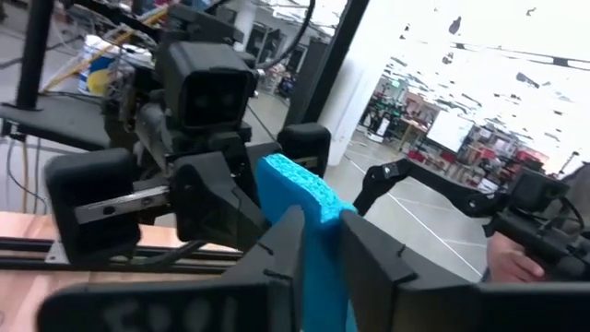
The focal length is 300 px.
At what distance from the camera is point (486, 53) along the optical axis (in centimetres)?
437.7

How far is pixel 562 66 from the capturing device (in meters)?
3.939

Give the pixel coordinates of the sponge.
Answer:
[309,217]

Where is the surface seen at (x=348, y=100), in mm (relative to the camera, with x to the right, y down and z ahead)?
(740, -998, 4309)

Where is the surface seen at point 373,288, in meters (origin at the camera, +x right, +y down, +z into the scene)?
(0.018, 0.028, 0.069)

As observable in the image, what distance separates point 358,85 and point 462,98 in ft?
5.967

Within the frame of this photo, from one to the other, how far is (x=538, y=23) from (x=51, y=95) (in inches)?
208.40

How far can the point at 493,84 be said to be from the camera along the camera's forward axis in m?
4.395

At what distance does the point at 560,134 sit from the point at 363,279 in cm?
538.1

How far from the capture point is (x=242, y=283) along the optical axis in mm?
37

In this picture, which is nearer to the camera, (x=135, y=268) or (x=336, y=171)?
(x=135, y=268)

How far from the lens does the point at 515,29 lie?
4.092m

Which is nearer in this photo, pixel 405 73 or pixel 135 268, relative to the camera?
pixel 135 268

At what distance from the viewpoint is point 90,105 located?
1.052m

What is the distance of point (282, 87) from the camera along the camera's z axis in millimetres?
5351

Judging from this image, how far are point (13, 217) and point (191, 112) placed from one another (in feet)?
2.614

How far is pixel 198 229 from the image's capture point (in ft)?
0.601

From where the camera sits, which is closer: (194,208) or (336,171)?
(194,208)
